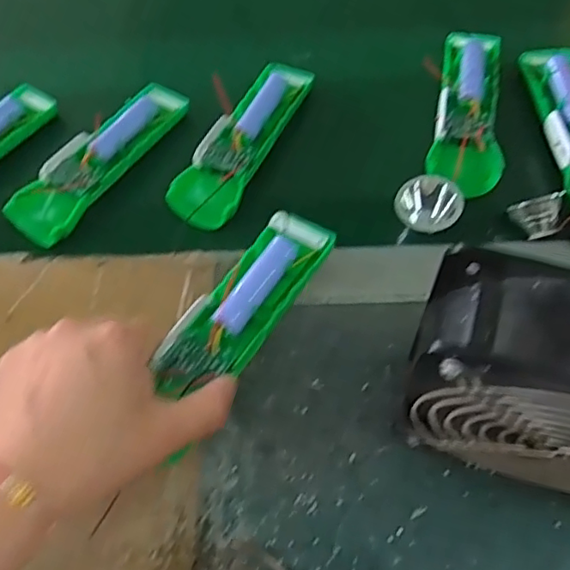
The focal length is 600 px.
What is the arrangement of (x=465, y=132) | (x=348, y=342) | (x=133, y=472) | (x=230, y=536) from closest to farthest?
(x=133, y=472)
(x=230, y=536)
(x=348, y=342)
(x=465, y=132)

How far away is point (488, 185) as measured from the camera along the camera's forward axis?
16.34 inches

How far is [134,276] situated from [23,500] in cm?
19.8

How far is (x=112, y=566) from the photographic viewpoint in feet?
1.082

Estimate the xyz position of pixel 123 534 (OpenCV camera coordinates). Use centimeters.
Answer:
(-9.1, 14.0, 33.7)

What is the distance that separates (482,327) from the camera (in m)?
0.246

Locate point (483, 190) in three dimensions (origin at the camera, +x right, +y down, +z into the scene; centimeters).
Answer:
(13.8, -6.6, 41.7)

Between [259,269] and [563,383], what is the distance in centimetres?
17.2

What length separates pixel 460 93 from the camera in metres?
0.433

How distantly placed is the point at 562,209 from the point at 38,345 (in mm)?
325

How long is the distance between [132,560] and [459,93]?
0.372m

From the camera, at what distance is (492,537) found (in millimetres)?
331

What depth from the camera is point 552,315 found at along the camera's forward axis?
0.778 ft

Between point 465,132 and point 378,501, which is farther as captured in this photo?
point 465,132

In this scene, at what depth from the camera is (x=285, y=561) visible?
1.090 ft

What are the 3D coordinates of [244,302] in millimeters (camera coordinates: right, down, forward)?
(-23, 10, 332)

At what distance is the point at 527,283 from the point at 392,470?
0.504 ft

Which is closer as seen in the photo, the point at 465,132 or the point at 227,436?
the point at 227,436

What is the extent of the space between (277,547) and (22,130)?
14.29 inches

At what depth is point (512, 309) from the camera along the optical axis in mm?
248

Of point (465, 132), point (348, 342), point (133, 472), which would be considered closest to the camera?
point (133, 472)

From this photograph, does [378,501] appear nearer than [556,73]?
Yes

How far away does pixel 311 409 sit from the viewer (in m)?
0.368
